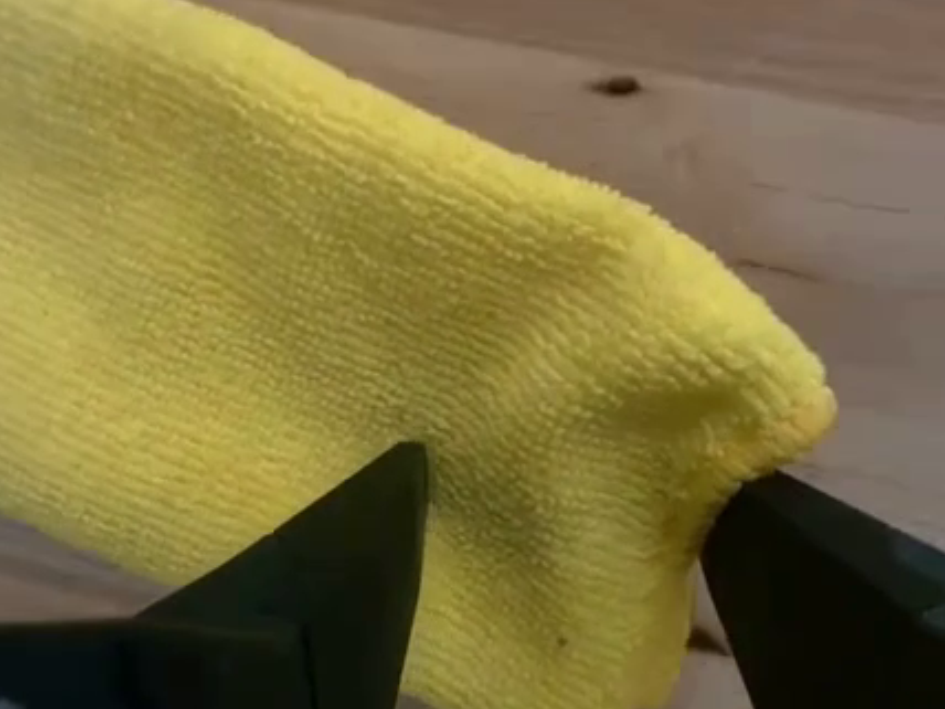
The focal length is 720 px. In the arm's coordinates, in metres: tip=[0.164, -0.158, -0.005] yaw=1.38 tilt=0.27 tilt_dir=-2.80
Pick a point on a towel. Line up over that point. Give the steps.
Towel: at (168, 277)
Going straight down, the gripper lands at: (565, 470)
Offset right in the image ≈ -0.063 m
Offset up in the image ≈ 0.030 m
Image right, in the arm's axes = (cos(yaw), sin(yaw)) = (cos(1.38), sin(1.38)) = (0.190, 0.982)
Image up, in the arm's axes = (-sin(yaw), cos(yaw)) = (-0.982, 0.190)
Move = offset right × image right + offset up × image up = -0.063 × (0.190, 0.982) + 0.030 × (-0.982, 0.190) = (-0.041, -0.056) m
Goal = tip + move = (0.164, -0.158) + (-0.041, -0.056) = (0.123, -0.214) m
Distance to move = √((-0.041)² + (-0.056)²) = 0.069 m
Lined up already (within 0.02 m)? 0.069 ≥ 0.02, so no
